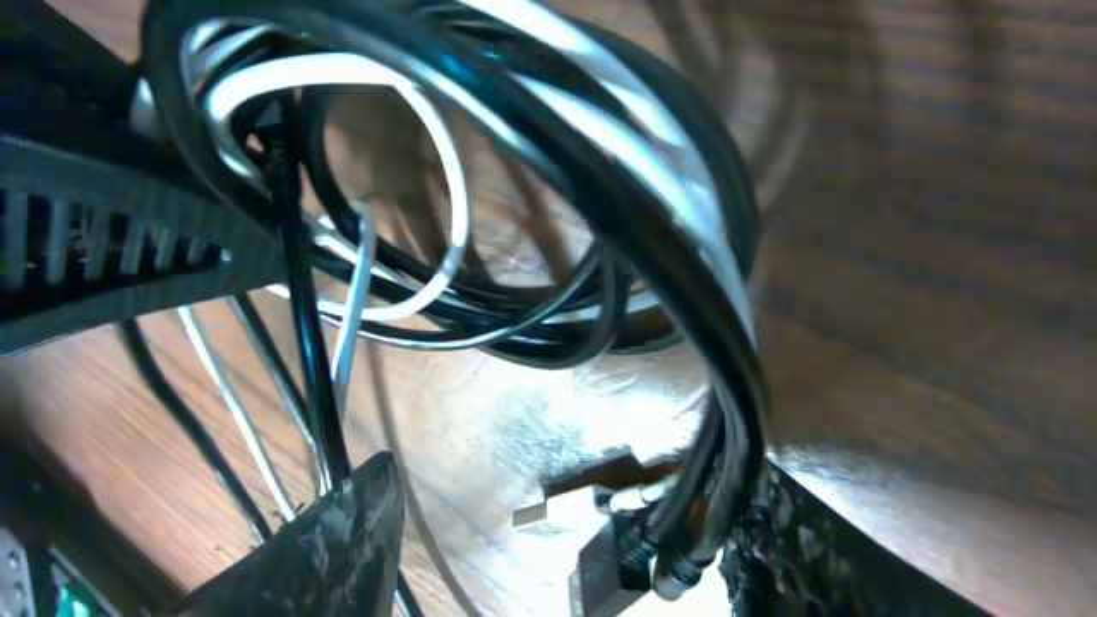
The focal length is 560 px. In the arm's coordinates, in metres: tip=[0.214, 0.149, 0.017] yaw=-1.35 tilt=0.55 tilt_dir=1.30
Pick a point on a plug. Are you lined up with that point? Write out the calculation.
Plug: pixel (575, 503)
Going straight down, the gripper lands at: (610, 445)
Error right in the picture ≈ -0.008 m
Error up in the picture ≈ -0.017 m
Picture right, in the arm's axes = (cos(yaw), sin(yaw)) = (cos(-1.35), sin(-1.35)) = (0.219, -0.976)
Picture up, in the arm's axes = (-sin(yaw), cos(yaw)) = (0.976, 0.219)
Move = error right · picture right + error up · picture up = -0.008 · (0.219, -0.976) + (-0.017) · (0.976, 0.219) = (-0.018, 0.004) m
New position = tip + move = (0.214, 0.149) + (-0.018, 0.004) = (0.196, 0.153) m
Length of the move = √((-0.018)² + 0.004²) = 0.018 m
Lined up (within 0.02 m)? 0.018 < 0.02, so yes
